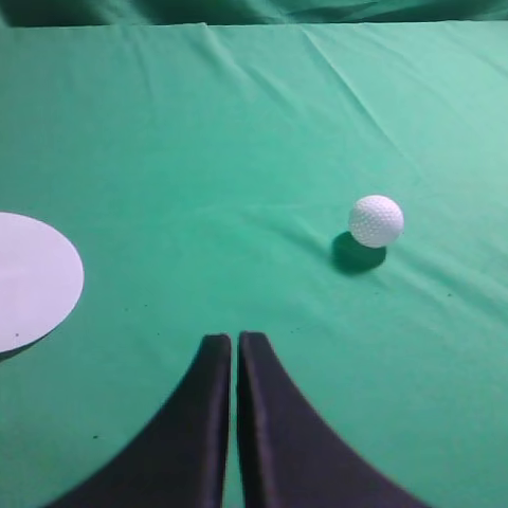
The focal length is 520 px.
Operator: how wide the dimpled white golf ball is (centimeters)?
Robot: Probably around 3.8 cm.
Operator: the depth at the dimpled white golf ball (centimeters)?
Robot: Approximately 37.7 cm.
